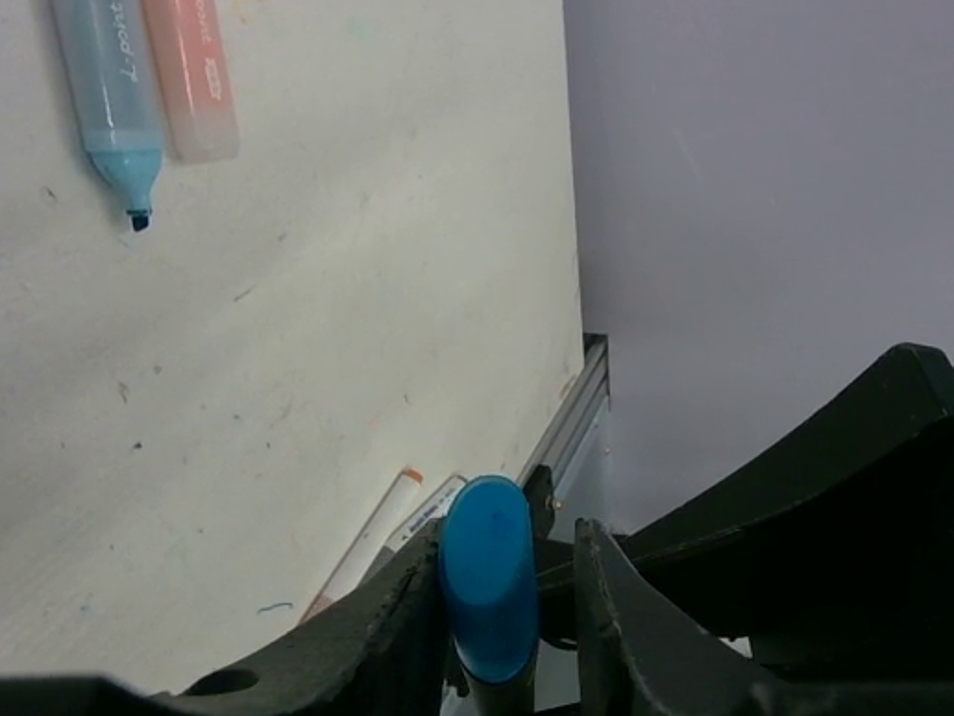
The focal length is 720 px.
| the dark blue rounded plastic cap at pixel (485, 554) lateral offset (millimeters; use signs: + is right) | -4 |
| depth at the dark blue rounded plastic cap at pixel (485, 554) (millimeters) | 114 |
